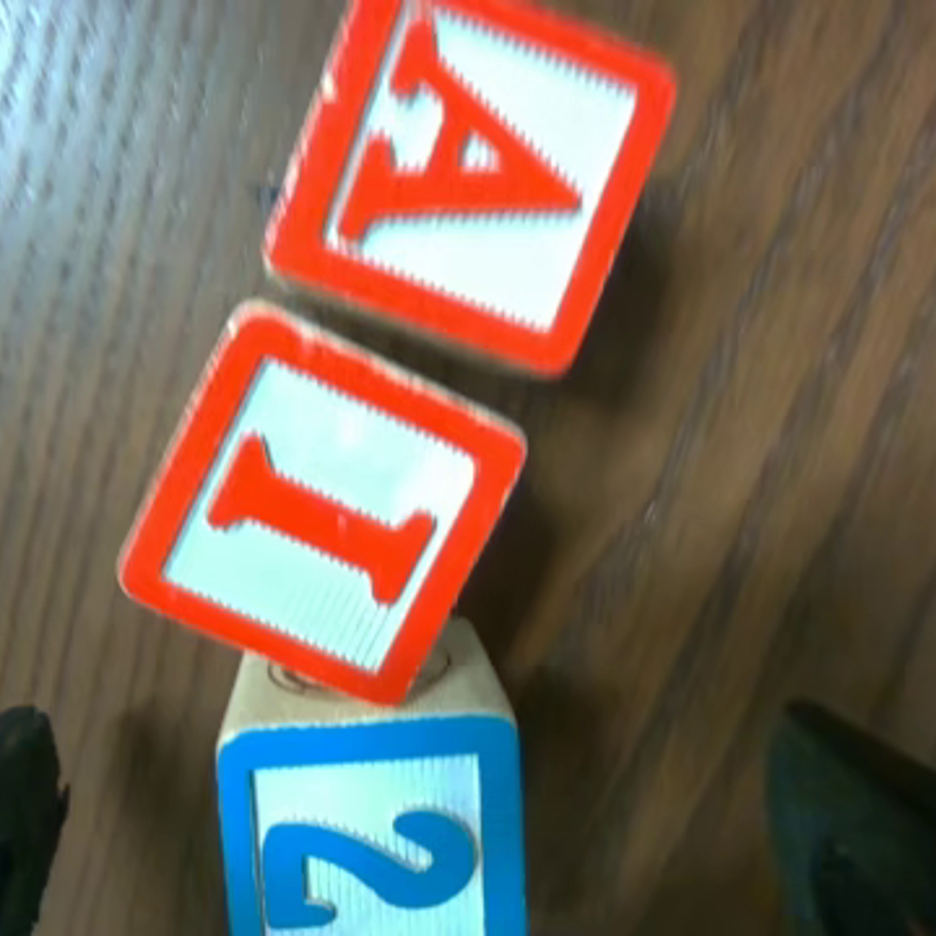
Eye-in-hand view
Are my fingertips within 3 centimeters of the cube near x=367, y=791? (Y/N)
Y.
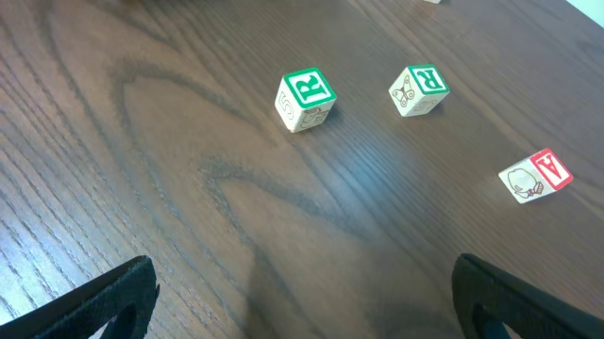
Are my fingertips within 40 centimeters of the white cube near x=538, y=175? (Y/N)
Y.
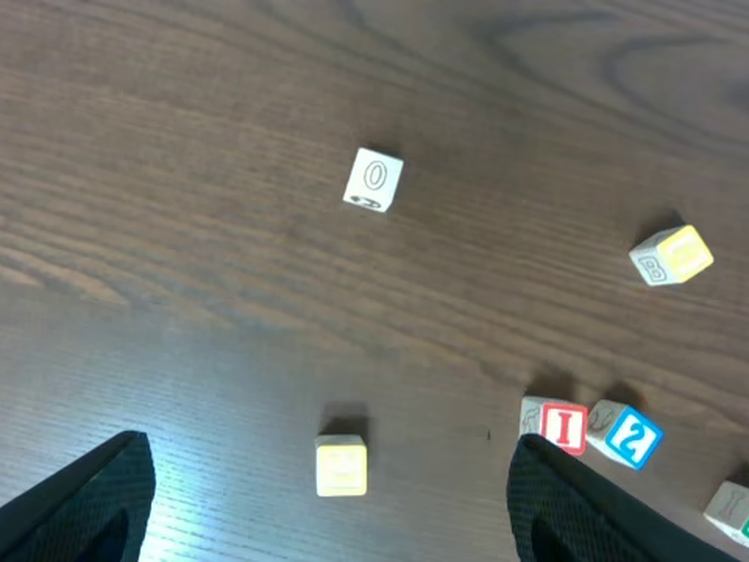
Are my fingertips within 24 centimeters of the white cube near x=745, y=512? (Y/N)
N.
